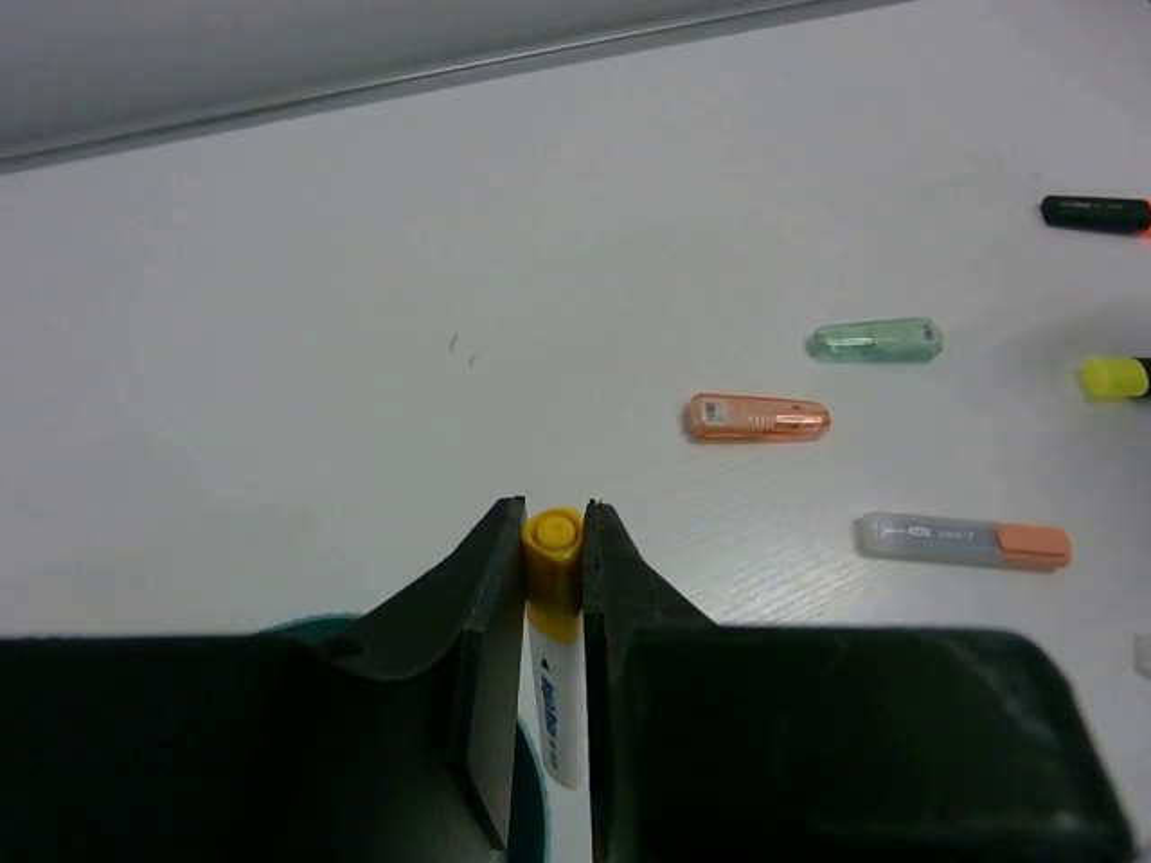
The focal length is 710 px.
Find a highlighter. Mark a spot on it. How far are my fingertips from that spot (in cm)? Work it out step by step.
Where the fingertips would meet: at (550, 519), depth: about 14.9 cm
Highlighter: at (889, 534), depth: about 38.3 cm
Ahead = object depth - fingertip depth = 38.3 - 14.9 = 23.4 cm
Right of the fingertips: about 17.4 cm
Down from the fingertips: about 3.8 cm
Total distance = sqrt(ahead^2 + right^2 + down^2) = sqrt(23.4^2 + 17.4^2 + 3.8^2) = 29.4 cm
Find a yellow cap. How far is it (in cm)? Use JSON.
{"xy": [549, 538], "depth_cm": 12.7}
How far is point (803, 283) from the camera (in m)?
0.473
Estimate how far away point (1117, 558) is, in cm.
40.5
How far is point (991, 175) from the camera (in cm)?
54.0
